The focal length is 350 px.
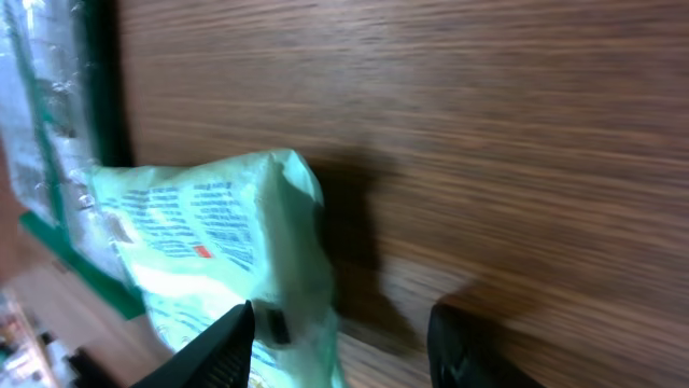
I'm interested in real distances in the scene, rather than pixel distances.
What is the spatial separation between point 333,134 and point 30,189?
0.808 ft

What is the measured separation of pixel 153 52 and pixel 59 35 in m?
0.036

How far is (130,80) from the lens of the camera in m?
0.143

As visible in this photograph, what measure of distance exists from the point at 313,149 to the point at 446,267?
48mm

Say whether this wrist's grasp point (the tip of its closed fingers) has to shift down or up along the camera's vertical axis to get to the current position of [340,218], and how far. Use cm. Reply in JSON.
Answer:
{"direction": "up", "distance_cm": 2.8}

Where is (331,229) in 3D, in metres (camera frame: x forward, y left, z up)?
(0.107, 0.003, -0.011)

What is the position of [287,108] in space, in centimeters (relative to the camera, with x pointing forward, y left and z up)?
(10.0, 1.5, 2.4)

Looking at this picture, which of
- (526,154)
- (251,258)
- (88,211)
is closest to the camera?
(526,154)

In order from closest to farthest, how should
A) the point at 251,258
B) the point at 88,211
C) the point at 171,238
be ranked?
the point at 251,258
the point at 171,238
the point at 88,211

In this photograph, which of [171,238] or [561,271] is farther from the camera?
[171,238]

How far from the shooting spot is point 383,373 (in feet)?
0.377

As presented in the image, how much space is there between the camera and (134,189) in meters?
0.122

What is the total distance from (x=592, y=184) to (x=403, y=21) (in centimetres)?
4.9

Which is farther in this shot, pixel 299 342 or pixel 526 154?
pixel 299 342

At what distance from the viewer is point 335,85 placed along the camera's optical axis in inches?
3.49

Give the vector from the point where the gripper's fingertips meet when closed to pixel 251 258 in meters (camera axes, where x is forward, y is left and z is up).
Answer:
(0.001, 0.024, 0.017)

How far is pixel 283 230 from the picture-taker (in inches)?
3.53

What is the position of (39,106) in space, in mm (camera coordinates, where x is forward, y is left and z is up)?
(180, 157, 45)

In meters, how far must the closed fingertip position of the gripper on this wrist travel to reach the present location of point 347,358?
0.038

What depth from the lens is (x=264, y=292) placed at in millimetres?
97

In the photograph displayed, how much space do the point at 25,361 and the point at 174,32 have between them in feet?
7.330

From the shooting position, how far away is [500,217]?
0.076 meters

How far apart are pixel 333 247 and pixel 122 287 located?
0.174 m

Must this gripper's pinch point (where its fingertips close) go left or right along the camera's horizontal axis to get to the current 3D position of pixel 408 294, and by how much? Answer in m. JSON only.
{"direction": "right", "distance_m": 0.019}

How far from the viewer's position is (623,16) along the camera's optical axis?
5.4cm

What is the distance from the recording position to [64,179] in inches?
7.34
